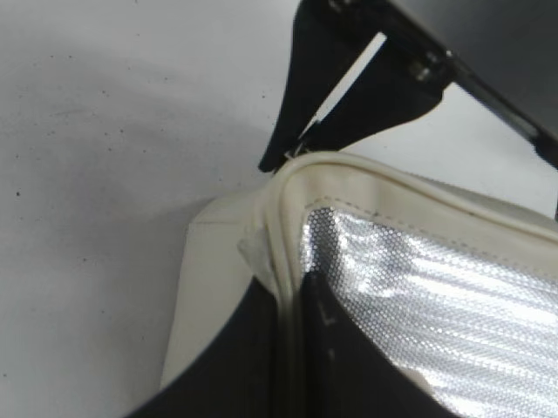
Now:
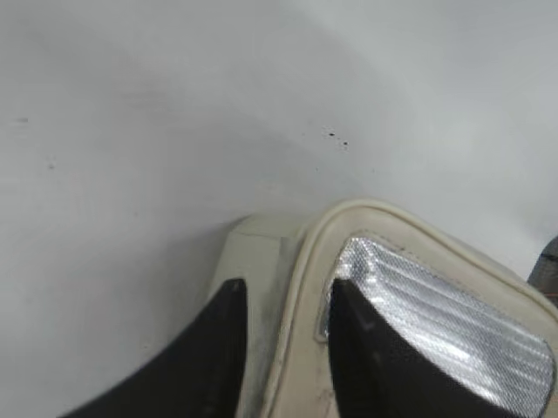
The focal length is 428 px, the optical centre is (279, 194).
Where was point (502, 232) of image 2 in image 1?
[522, 151]
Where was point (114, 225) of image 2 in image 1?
[67, 273]
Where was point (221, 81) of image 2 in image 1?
[145, 66]
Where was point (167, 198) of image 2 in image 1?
[122, 223]
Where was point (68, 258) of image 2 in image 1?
[23, 326]
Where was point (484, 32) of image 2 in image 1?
out of view
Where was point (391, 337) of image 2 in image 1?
on the gripper
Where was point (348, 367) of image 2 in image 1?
on the gripper
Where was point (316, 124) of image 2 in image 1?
[275, 87]
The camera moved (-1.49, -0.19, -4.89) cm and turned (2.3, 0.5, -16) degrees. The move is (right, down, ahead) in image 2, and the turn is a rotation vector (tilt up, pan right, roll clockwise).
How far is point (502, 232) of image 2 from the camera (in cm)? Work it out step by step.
In image 1: (522, 151)
Lens distortion: small
Corrected for the turn = (522, 151) rotated by (-2.3, -0.5, 16) degrees = (517, 236)
Shift in x = 517 - 502 = 15 px
Pixels from centre = 517 - 279 = 238 px
Depth = (focal length · move right - pixels from centre · move ahead) / shift = (428 · (-1.49) - 238 · (-4.89)) / 15 = (-637.72 - (-1163.82)) / 15 = 526.1 / 15 = 35.1 cm
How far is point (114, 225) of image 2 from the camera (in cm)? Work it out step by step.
In image 1: (67, 273)
Lens distortion: small
Corrected for the turn = (67, 273) rotated by (-2.3, -0.5, 16) degrees = (45, 228)
Shift in x = 45 - 114 = -69 px
Pixels from centre = 45 - 279 = -234 px
Depth = (focal length · move right - pixels from centre · move ahead) / shift = (428 · (-1.49) - (-234) · (-4.89)) / (-69) = (-637.72 - 1144.26) / (-69) = -1781.98 / (-69) = 25.8 cm
